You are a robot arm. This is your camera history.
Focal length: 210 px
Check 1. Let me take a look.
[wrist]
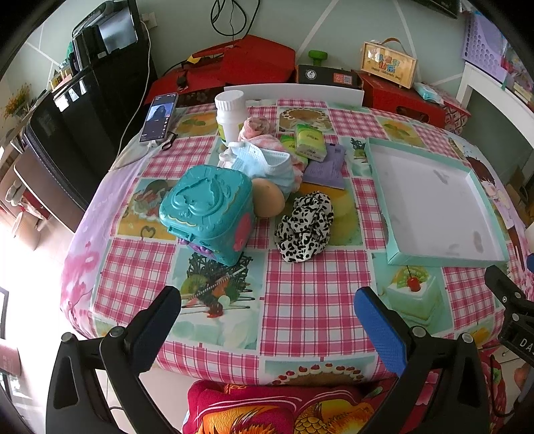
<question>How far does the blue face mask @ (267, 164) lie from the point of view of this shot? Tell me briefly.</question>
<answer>Estimated at 20.0 centimeters.</answer>
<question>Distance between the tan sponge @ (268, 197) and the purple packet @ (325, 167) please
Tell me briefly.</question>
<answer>~12.1 centimeters</answer>
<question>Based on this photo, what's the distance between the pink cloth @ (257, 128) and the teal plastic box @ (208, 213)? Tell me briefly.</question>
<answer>19.4 centimeters or so.</answer>
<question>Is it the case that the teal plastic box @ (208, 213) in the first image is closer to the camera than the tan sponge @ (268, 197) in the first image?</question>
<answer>yes</answer>
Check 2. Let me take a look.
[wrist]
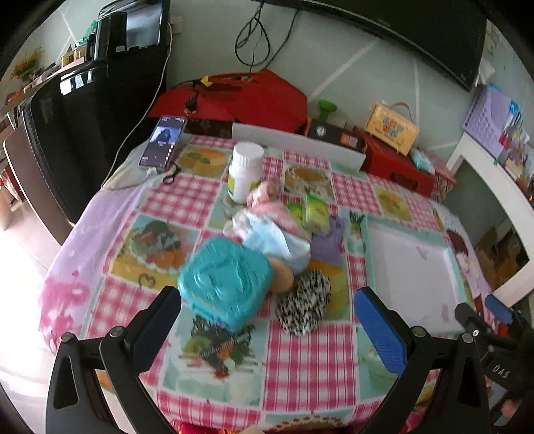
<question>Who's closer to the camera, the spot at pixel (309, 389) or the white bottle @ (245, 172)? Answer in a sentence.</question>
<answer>Pretty sure it's the spot at pixel (309, 389).</answer>
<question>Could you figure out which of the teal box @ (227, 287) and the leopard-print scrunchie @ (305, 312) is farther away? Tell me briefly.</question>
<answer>The leopard-print scrunchie.</answer>
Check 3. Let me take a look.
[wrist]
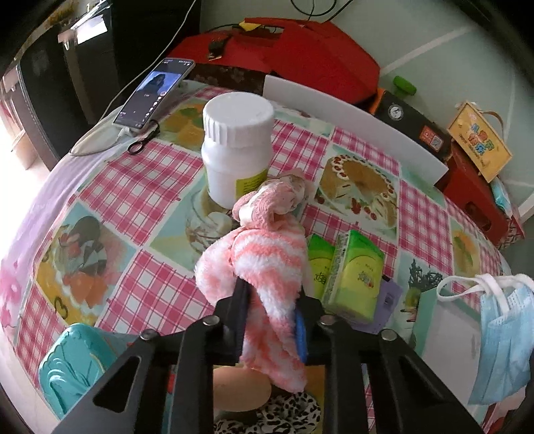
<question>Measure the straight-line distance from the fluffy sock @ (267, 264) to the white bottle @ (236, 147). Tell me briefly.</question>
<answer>approx 7.8 centimeters</answer>
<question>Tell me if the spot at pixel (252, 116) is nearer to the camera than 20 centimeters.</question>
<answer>yes</answer>
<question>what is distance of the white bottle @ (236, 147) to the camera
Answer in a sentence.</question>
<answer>I'd say 12.6 centimeters.</answer>
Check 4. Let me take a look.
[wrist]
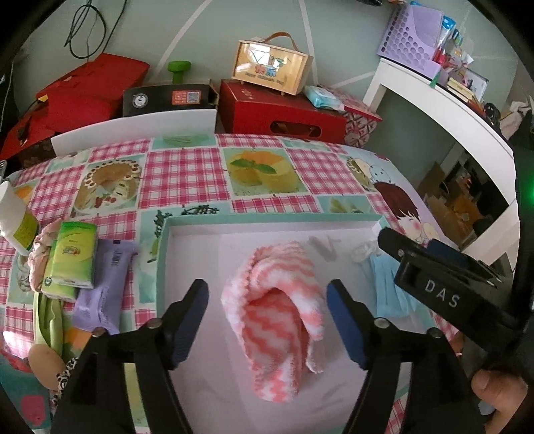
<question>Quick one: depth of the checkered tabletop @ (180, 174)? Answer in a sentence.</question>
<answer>The checkered tabletop @ (180, 174) sits about 26.9 centimeters away.</answer>
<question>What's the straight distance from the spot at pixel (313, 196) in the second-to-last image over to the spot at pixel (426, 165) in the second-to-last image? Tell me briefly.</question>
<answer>Approximately 28.7 centimeters.</answer>
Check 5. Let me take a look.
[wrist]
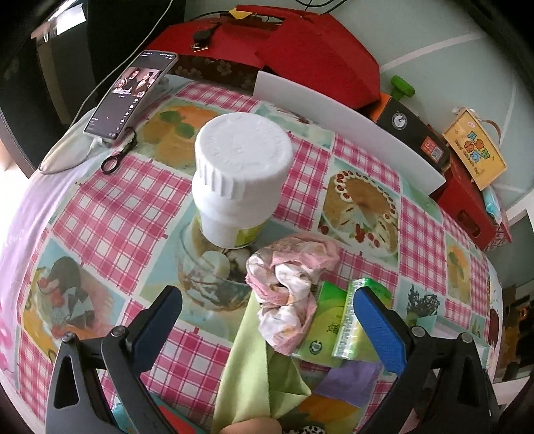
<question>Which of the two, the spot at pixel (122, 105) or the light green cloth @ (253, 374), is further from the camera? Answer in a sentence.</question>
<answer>It would be the spot at pixel (122, 105).</answer>
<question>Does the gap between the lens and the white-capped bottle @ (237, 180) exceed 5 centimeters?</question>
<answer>yes</answer>
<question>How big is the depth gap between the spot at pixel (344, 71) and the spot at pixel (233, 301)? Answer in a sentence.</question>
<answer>The gap is 7.2 centimeters.</answer>
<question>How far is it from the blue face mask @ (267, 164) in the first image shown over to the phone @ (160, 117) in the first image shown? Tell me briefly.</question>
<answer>About 38.9 centimeters, straight-line.</answer>
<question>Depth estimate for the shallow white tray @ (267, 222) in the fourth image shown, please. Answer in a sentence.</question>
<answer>Its depth is about 22.9 centimeters.</answer>
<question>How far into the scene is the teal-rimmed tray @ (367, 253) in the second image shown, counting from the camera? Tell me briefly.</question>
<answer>Roughly 32.0 centimeters.</answer>
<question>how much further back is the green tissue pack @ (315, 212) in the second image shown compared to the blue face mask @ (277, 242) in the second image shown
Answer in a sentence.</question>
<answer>The green tissue pack @ (315, 212) in the second image shown is farther by 8.9 centimeters.</answer>
